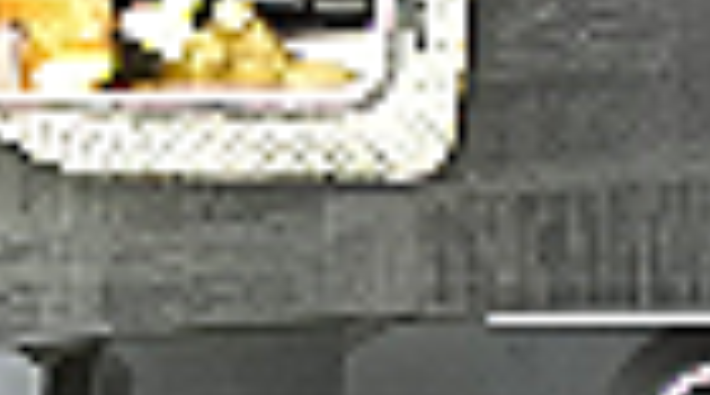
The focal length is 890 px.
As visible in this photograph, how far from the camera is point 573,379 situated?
1.399ft

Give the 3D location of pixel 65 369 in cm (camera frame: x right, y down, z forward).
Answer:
(-18.2, 10.8, 53.4)

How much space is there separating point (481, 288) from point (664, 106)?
7.57 inches

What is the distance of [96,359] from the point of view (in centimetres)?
55.8

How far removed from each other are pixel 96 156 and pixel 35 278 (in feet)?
0.529

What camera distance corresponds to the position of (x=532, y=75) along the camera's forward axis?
2.458 ft

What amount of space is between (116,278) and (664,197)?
18.83 inches

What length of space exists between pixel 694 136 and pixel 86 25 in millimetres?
482

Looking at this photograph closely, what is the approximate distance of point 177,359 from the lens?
0.543 metres

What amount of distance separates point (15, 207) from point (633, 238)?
58.2 cm

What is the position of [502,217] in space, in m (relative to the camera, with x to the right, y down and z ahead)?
(0.115, 0.018, 0.729)

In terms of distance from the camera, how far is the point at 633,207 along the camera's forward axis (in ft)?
2.304

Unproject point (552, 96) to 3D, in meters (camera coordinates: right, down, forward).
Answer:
(0.154, -0.078, 0.741)

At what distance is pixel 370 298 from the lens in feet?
2.448

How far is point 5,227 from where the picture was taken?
2.862ft

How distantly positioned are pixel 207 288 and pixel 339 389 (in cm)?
31.8

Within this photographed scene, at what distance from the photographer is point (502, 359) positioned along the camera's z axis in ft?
1.444

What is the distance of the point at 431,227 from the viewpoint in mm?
745
